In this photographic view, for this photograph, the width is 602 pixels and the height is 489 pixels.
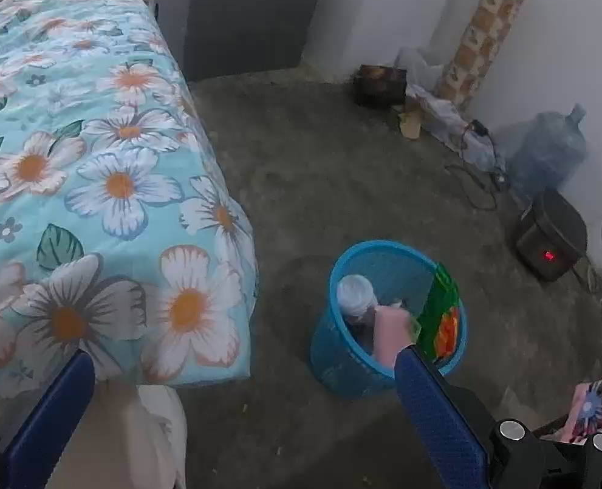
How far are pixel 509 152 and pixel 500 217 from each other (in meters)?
0.416

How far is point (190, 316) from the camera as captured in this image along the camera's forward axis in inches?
6.83

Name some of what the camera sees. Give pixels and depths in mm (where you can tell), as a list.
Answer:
- green packet [443,304]: 587 mm
- round blue mesh plastic bin [358,367]
- clear bottle [356,297]

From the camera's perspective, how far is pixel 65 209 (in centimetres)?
17.2

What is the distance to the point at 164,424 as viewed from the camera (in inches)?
18.96

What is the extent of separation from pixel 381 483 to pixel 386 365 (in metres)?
0.254

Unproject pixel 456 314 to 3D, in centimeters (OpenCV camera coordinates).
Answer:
(25.4, 11.0, 56.1)

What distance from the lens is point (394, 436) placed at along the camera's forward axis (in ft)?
2.124

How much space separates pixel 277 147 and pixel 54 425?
3.489 ft

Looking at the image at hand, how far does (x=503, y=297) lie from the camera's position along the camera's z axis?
974mm

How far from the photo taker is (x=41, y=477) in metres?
0.058

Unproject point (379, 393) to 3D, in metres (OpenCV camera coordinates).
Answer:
(0.163, 0.293, 0.695)

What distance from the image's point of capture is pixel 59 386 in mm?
77

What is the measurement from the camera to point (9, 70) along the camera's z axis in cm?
23.5

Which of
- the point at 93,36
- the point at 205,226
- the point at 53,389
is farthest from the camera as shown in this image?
the point at 93,36

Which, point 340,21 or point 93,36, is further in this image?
point 340,21

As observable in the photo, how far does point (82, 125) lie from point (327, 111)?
1.189m

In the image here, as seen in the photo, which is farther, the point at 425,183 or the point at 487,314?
the point at 425,183
